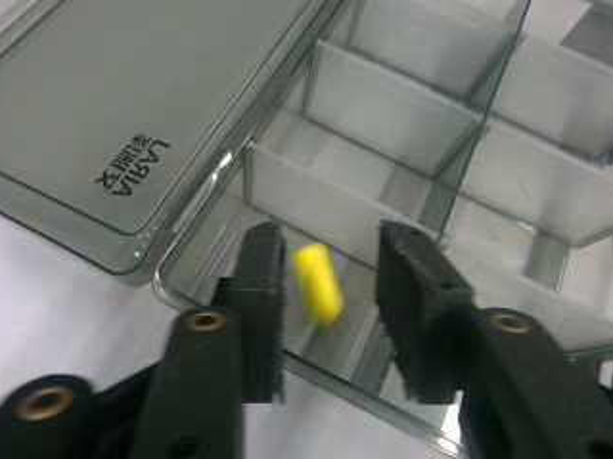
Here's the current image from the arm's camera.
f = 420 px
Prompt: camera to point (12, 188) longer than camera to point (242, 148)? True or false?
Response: true

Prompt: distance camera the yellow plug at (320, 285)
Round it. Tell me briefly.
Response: The yellow plug at (320, 285) has a depth from the camera of 0.14 m.

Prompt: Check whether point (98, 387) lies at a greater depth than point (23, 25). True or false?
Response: false

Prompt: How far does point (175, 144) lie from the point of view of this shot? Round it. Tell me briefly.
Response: The depth of point (175, 144) is 0.15 m.

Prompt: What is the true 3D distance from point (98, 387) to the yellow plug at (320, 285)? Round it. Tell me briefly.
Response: The 3D distance between point (98, 387) and the yellow plug at (320, 285) comes to 0.08 m.

